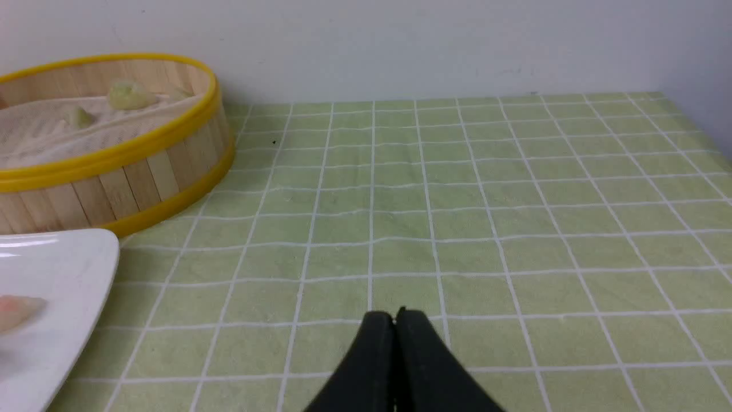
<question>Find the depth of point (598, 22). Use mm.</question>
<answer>It's roughly 539 mm from the lens.</answer>
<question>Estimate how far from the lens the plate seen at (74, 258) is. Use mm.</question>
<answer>About 366 mm.</answer>
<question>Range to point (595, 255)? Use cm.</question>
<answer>Approximately 36.0 cm.</answer>
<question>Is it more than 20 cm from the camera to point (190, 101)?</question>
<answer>yes</answer>
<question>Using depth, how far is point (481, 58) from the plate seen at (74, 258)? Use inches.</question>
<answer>Somewhere around 17.0 in.</answer>
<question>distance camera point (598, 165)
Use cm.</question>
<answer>Roughly 45.6 cm from the viewpoint.</answer>
